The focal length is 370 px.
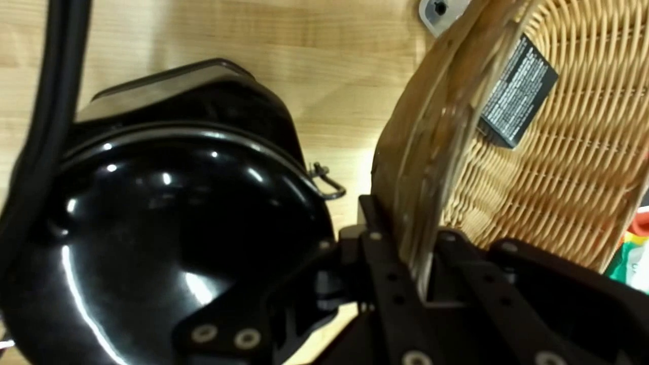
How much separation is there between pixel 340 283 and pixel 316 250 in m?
0.015

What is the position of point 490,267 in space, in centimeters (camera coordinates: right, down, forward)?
(4.5, 2.3, 10.3)

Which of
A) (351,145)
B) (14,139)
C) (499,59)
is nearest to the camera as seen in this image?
(499,59)

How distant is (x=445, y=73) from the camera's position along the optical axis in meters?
0.127

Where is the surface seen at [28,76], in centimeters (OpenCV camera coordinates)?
(-19.0, -6.8, 23.8)

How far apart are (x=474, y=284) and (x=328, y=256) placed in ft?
0.139

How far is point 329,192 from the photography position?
33.1 centimetres

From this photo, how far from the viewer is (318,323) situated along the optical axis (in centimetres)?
11.9

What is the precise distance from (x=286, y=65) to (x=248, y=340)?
0.235m

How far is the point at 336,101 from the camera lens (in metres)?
0.306

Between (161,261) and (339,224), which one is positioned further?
(339,224)

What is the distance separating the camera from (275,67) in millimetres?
281

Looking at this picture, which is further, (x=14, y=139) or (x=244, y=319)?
(x=14, y=139)

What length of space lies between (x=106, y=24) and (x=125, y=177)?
0.171 m

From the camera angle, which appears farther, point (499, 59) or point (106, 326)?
point (106, 326)

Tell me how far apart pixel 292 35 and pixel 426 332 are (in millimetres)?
250

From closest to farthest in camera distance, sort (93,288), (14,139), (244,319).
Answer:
1. (244,319)
2. (93,288)
3. (14,139)

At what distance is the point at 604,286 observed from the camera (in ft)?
0.334

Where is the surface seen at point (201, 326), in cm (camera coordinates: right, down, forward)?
(-2.9, 3.3, 8.5)

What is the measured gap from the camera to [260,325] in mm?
88

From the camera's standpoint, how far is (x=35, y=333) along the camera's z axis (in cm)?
12.9

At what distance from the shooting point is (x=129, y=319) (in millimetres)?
135

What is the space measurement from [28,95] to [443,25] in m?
0.296
